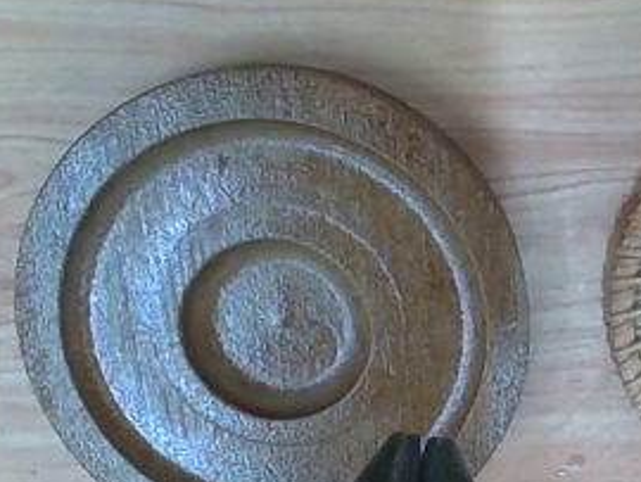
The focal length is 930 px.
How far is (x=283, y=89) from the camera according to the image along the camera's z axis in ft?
0.613

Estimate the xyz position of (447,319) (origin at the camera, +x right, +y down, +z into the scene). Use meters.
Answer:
(0.027, 0.017, 0.193)

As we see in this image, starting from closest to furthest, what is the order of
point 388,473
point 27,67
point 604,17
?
point 388,473, point 604,17, point 27,67

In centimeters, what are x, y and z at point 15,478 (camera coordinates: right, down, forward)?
(-7.2, 5.7, 22.9)

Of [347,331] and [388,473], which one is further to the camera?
[347,331]

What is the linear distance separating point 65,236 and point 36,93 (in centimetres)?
3.1

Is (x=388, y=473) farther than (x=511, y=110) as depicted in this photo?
No

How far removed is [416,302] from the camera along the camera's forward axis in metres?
0.194

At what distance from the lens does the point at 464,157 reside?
0.615 feet

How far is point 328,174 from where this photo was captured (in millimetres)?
190

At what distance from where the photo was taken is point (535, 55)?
7.45 inches

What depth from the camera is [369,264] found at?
0.636 feet

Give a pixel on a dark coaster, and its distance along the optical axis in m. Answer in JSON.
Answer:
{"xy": [271, 305], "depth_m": 0.200}

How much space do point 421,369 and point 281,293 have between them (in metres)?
0.034

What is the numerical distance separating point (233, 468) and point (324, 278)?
5.0 centimetres

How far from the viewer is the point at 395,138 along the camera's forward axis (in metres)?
0.185

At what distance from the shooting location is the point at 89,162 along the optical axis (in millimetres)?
197

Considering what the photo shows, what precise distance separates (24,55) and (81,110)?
0.050ft
